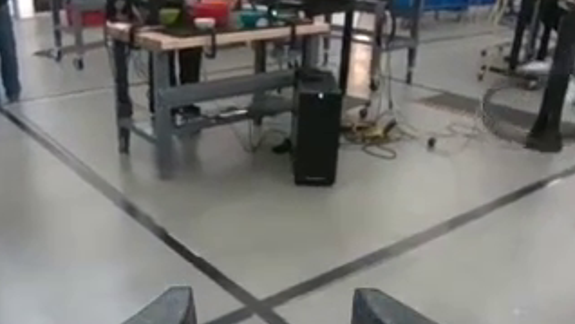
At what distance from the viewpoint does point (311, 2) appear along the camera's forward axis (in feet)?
13.944

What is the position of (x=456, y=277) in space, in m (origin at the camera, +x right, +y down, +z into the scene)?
(0.753, 0.525, 2.685)

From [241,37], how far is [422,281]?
178.3cm

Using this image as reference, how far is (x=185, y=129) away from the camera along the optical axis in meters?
3.717

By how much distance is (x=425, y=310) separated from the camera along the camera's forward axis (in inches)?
95.98

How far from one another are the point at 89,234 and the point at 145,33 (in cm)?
126.5

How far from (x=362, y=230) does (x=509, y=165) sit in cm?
147.7

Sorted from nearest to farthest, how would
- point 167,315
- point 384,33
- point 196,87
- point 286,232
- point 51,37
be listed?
point 167,315
point 286,232
point 196,87
point 384,33
point 51,37

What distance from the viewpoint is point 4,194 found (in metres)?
3.277

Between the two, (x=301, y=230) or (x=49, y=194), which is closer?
(x=301, y=230)

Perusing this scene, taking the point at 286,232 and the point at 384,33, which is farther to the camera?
the point at 384,33

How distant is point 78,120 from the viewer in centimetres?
459.1

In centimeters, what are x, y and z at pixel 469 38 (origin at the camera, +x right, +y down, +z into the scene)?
(197.0, -133.2, 681.8)

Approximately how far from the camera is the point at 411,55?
20.255 feet

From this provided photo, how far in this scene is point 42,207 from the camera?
3158 mm

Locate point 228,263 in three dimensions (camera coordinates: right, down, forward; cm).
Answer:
(-27.9, 47.5, 270.1)

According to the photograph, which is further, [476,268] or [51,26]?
[51,26]

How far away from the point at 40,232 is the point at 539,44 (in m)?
4.946

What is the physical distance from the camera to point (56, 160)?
12.445 feet

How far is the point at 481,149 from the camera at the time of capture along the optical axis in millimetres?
4344

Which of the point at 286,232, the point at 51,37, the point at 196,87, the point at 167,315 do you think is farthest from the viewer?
the point at 51,37

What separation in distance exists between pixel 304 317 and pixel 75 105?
348.6cm

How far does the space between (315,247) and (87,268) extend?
110.0 cm
